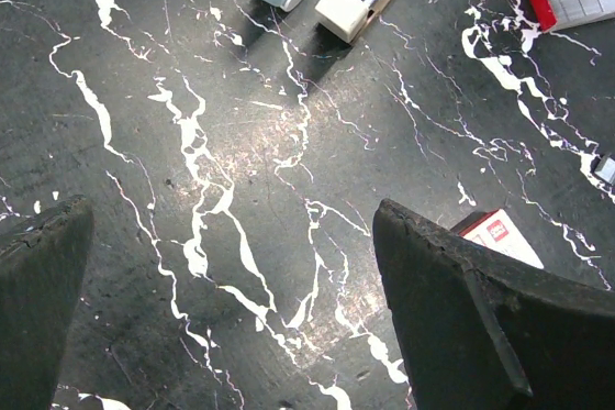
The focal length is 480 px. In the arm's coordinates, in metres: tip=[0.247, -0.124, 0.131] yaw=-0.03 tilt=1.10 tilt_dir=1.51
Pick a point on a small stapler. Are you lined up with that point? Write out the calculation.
Small stapler: at (349, 6)
Where the gripper would land if it went straight down: (219, 230)
Error right in the image ≈ 0.057 m
Error up in the image ≈ 0.099 m
Image right, in the arm's axes = (cos(yaw), sin(yaw)) = (cos(-0.03), sin(-0.03)) = (1.000, -0.030)
Image up, in the arm's axes = (-sin(yaw), cos(yaw)) = (0.030, 1.000)
Move = error right · image right + error up · image up = 0.057 · (1.000, -0.030) + 0.099 · (0.030, 1.000) = (0.060, 0.097) m
Target = tip + move = (0.247, -0.124) + (0.060, 0.097) = (0.307, -0.027) m
Length of the move = √(0.060² + 0.097²) = 0.114 m
Lined up (within 0.02 m)? 0.114 ≥ 0.02, so no
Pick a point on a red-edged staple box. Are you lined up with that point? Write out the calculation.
Red-edged staple box: at (492, 231)
Where the gripper would land if it went straight down: (219, 230)
Error right in the image ≈ 0.149 m
Error up in the image ≈ -0.001 m
Image right, in the arm's axes = (cos(yaw), sin(yaw)) = (cos(-0.03), sin(-0.03)) = (1.000, -0.030)
Image up, in the arm's axes = (-sin(yaw), cos(yaw)) = (0.030, 1.000)
Move = error right · image right + error up · image up = 0.149 · (1.000, -0.030) + (-0.001) · (0.030, 1.000) = (0.149, -0.005) m
Target = tip + move = (0.247, -0.124) + (0.149, -0.005) = (0.396, -0.129) m
Length of the move = √(0.149² + (-0.005)²) = 0.149 m
Lined up (within 0.02 m)? 0.149 ≥ 0.02, so no
